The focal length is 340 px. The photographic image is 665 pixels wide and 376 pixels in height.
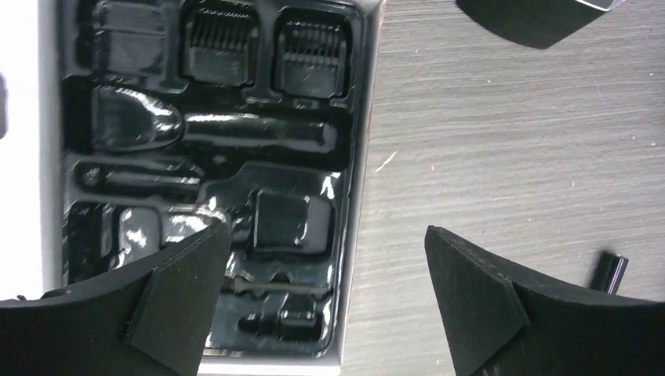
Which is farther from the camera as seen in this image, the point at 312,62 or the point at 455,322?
the point at 312,62

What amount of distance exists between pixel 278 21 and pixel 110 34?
0.350 ft

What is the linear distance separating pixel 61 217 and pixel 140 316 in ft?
0.647

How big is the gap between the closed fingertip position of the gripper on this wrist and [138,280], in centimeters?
8.1

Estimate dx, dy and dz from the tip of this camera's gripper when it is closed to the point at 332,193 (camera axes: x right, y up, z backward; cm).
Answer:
(0.3, 1.5, -9.0)

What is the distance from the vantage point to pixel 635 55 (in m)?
0.301

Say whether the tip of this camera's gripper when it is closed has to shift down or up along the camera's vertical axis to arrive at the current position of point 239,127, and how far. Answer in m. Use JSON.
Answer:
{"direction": "up", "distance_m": 0.061}

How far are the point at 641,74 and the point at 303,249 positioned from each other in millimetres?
341

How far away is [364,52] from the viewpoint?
0.228 metres

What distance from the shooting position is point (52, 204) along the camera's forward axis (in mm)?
219

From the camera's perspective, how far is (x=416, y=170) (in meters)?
0.298

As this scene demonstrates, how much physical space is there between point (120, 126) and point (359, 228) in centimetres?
19.7

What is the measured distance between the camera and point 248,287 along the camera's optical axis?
0.240 m

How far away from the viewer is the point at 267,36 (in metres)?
0.223

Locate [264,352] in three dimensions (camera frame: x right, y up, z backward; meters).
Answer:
(-0.050, -0.120, -0.248)

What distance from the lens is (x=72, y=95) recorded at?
0.700ft

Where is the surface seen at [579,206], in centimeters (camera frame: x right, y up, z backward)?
(23.3, -1.7, -31.8)

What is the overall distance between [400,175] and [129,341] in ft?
0.817

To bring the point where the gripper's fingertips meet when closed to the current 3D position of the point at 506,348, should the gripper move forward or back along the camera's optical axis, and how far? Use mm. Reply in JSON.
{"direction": "back", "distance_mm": 69}

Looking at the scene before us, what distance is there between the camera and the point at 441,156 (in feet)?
0.977

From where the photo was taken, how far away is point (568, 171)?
31.1 cm

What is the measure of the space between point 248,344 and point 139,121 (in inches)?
6.84

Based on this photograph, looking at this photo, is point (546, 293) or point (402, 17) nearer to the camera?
point (546, 293)

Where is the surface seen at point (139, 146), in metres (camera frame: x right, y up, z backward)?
(-0.129, 0.028, -0.225)

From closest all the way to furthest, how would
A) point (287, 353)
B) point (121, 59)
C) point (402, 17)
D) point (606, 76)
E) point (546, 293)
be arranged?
1. point (546, 293)
2. point (121, 59)
3. point (287, 353)
4. point (402, 17)
5. point (606, 76)

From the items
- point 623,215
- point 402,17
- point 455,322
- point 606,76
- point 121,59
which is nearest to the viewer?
point 455,322

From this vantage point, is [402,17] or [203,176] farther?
[402,17]
